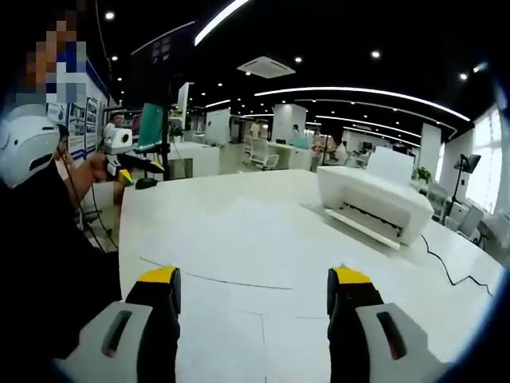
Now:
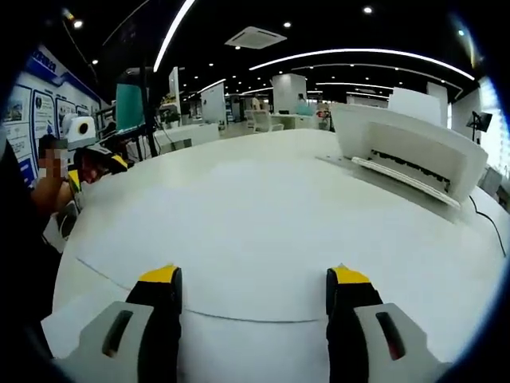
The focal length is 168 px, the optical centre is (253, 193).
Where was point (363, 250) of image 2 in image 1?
[315, 265]
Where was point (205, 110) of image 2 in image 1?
[208, 131]
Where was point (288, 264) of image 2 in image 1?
[277, 266]
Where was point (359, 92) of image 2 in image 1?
[356, 128]
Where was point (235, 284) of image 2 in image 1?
[254, 273]
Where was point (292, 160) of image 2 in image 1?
[283, 205]
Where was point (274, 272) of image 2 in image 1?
[271, 269]
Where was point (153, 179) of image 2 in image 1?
[182, 204]
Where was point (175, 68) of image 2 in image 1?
[187, 83]
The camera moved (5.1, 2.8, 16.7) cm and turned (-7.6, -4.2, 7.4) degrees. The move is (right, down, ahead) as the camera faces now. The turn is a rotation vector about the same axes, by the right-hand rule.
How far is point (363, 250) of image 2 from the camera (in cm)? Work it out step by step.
Match in image 1: (315, 265)
Lens distortion: too large to triangulate
Depth ~ 13.2 cm
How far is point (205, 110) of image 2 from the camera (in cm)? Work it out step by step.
Match in image 1: (208, 131)
Lens distortion: too large to triangulate
Depth ~ 268.8 cm
